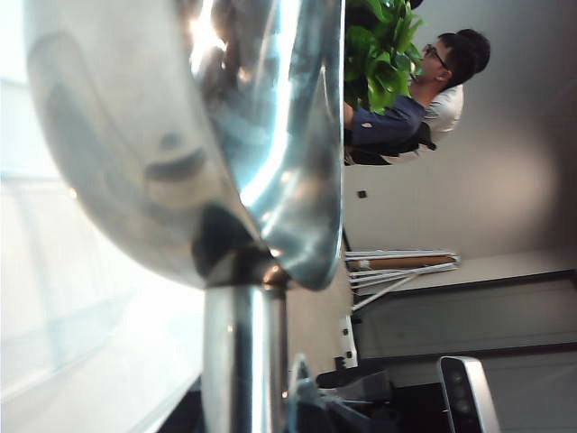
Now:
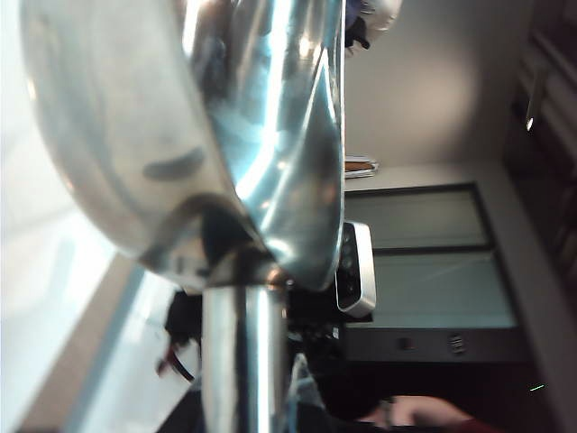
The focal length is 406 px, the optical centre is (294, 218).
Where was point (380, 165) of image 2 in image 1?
[461, 257]
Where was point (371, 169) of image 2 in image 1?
[453, 262]
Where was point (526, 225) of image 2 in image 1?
out of view
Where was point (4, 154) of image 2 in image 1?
[122, 308]
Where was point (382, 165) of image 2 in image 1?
[463, 257]
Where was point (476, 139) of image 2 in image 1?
[563, 222]
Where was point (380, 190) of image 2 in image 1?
[463, 285]
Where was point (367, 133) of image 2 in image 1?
[440, 226]
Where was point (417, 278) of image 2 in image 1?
[524, 384]
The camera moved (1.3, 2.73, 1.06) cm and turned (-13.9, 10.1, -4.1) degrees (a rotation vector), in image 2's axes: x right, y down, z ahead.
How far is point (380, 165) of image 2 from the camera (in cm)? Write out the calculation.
Same point in image 1: (461, 257)
Lens distortion: small
Corrected for the turn = (461, 257) rotated by (13.9, -10.1, 4.1) degrees = (383, 167)
Disparity in x = 383 − 380 = 3 px, too small to triangulate
Depth ≈ 498.4 cm
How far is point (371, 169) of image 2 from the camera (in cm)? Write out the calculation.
Same point in image 1: (453, 262)
Lens distortion: small
Corrected for the turn = (453, 262) rotated by (13.9, -10.1, 4.1) degrees = (375, 171)
Disparity in x = 375 − 371 = 4 px, too small to triangulate
Depth ≈ 505.2 cm
